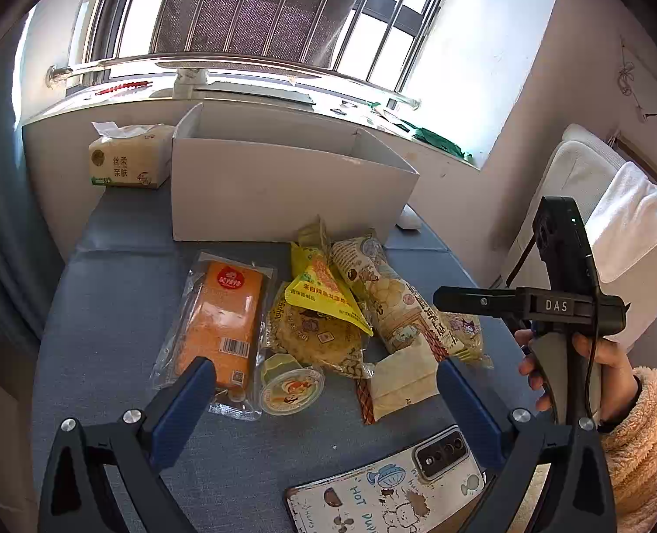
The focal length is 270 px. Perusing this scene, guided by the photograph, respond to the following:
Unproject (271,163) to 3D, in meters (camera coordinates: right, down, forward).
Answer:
(-0.056, -0.101, 0.245)

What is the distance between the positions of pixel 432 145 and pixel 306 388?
0.709 meters

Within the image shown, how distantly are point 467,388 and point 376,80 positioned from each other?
1.071 meters

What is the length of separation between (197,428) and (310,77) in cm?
100.1

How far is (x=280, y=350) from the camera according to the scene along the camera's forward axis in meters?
0.200

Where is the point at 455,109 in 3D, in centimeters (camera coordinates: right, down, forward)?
(43.3, -54.5, 73.3)

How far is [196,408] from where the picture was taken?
3.31 inches

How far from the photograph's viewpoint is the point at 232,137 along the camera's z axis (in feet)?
1.261

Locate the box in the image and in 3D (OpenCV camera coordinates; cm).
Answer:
(285,196), at (-4.6, -7.5, 27.9)

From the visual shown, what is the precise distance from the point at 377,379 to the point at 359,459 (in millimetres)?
67

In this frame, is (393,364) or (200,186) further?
(200,186)

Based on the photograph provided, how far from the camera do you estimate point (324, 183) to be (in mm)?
283

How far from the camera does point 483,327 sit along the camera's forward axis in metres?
0.322

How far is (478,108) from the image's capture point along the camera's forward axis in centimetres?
64.8

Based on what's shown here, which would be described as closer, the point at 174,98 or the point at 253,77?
the point at 174,98

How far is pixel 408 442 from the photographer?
0.590 ft

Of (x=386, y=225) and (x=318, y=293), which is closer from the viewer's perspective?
(x=318, y=293)

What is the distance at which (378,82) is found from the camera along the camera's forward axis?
0.840 m
